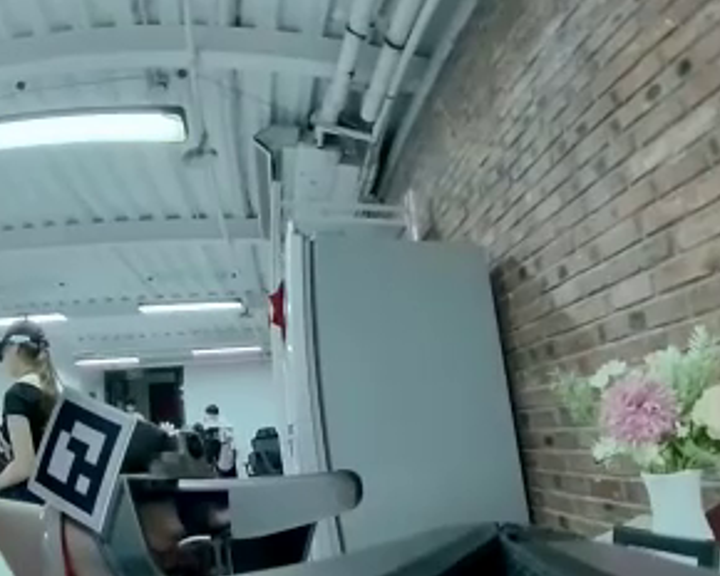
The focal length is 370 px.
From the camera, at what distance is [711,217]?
42.4 cm

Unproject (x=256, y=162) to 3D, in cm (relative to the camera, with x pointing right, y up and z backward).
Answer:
(-69.7, 81.4, -253.3)

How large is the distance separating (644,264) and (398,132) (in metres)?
1.974

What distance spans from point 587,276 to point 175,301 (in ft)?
15.612

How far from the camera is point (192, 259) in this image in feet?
14.142

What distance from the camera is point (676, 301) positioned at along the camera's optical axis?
1.610 feet

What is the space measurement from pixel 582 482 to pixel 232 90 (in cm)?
261.4

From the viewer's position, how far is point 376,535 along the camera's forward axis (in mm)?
761

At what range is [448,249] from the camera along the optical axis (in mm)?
1047

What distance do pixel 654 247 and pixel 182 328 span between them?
5.412 meters

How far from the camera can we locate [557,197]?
0.834 metres

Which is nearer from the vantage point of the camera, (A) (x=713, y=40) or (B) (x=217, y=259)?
(A) (x=713, y=40)

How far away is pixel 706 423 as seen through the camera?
0.189 metres

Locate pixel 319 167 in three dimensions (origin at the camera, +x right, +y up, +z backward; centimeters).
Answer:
(-27.8, 76.0, -244.0)

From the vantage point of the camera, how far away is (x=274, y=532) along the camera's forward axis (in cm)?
18.8

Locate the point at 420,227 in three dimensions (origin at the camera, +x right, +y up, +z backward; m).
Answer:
(0.268, 0.281, -1.701)

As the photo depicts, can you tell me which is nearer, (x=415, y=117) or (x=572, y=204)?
(x=572, y=204)

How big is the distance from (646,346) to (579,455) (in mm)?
348

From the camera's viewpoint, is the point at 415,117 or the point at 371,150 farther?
the point at 371,150

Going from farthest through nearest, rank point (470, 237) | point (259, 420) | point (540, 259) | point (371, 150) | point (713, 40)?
point (259, 420)
point (371, 150)
point (470, 237)
point (540, 259)
point (713, 40)

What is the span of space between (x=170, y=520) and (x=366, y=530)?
71.6 cm

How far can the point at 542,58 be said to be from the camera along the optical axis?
88.6 centimetres

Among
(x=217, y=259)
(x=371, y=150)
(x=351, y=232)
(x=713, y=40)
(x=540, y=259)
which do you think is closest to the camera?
(x=713, y=40)
